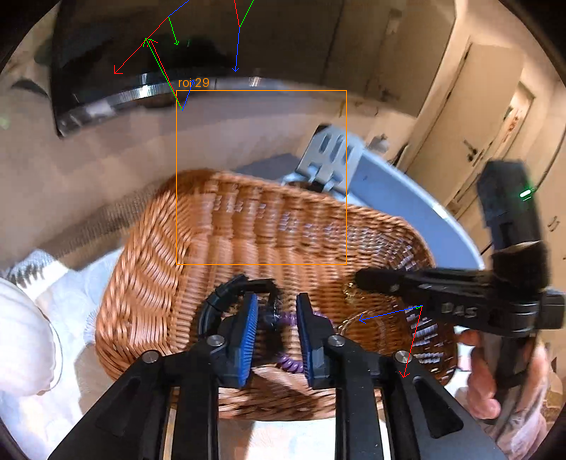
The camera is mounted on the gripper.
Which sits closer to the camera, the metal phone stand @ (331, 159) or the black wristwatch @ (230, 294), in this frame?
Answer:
black wristwatch
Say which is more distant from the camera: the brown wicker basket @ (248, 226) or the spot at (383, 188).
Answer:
spot at (383, 188)
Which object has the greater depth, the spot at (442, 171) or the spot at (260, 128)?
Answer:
spot at (442, 171)
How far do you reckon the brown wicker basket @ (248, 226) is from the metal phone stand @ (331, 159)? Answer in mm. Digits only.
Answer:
138
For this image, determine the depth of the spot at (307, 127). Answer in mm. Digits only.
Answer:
384
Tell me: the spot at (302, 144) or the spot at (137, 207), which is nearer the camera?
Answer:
spot at (137, 207)
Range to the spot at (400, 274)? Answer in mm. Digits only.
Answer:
144
